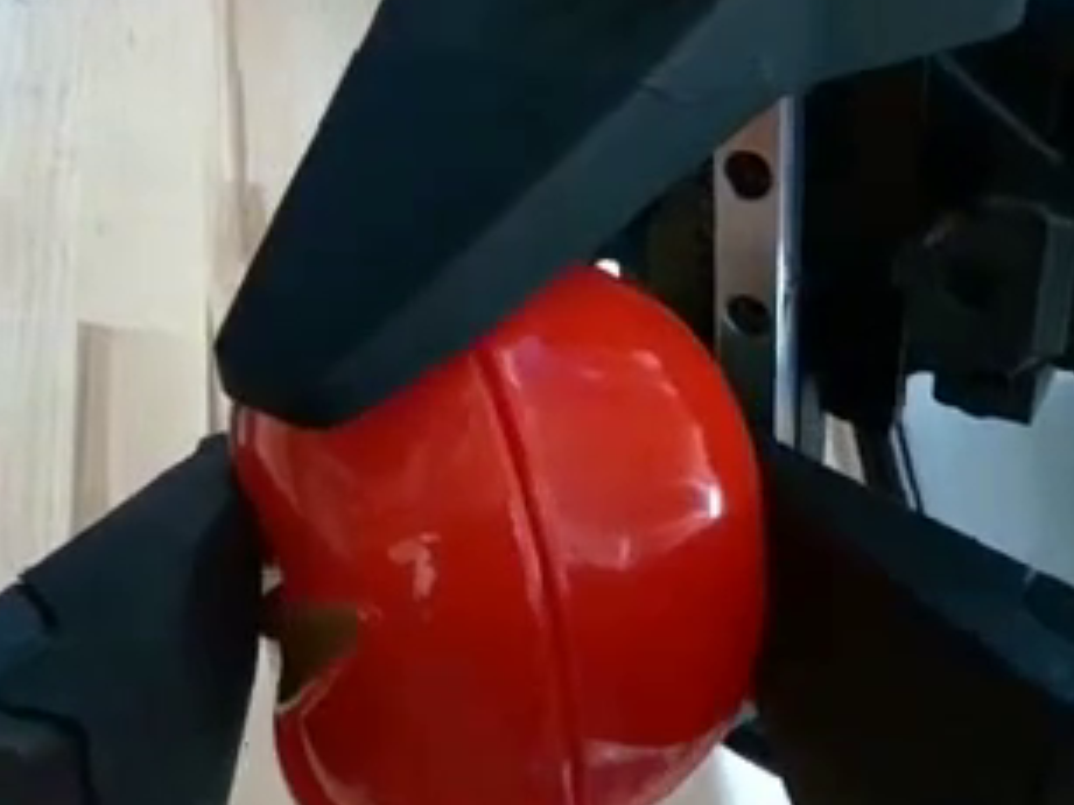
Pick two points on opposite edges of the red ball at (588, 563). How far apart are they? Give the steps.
Real span ≈ 4.2 cm
Edge pixels: (281, 691), (759, 493)
Apparent span = sqrt((759 - 281)^2 + (691 - 493)^2) = 517 px
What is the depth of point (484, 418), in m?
0.09
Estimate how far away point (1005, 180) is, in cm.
13.3
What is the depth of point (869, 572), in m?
0.08
